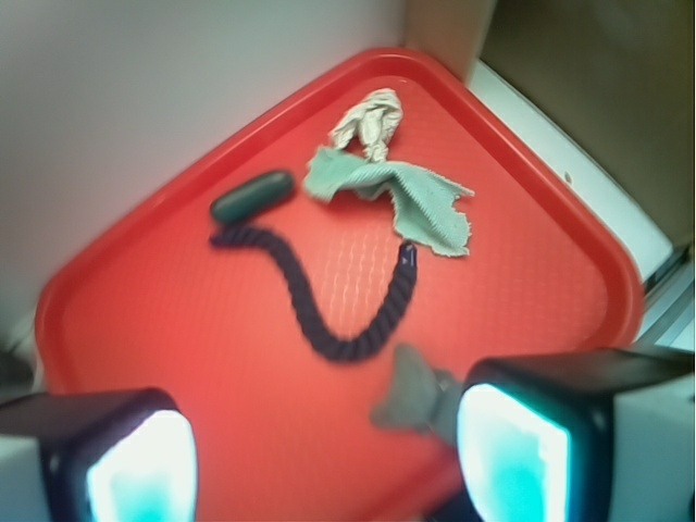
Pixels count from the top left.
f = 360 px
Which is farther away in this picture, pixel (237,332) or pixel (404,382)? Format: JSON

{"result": "pixel (237,332)"}

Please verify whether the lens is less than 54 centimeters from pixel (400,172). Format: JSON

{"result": true}

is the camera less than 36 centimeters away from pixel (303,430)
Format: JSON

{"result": true}

